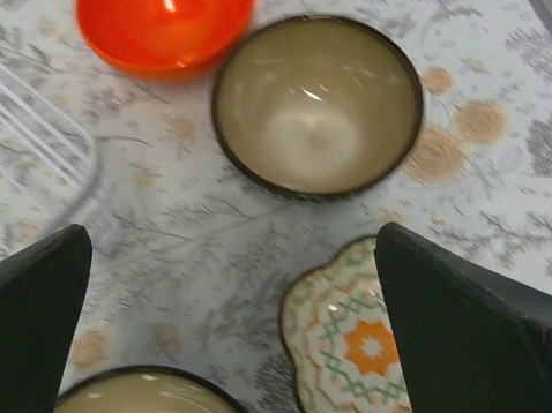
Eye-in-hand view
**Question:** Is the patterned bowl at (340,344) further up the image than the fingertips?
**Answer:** No.

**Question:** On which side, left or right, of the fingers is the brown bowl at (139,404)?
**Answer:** I'd say left.

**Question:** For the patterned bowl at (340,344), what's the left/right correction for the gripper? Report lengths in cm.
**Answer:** About 5.7 cm right.

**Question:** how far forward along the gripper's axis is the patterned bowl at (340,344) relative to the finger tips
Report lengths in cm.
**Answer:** Roughly 1.9 cm ahead of the tips.

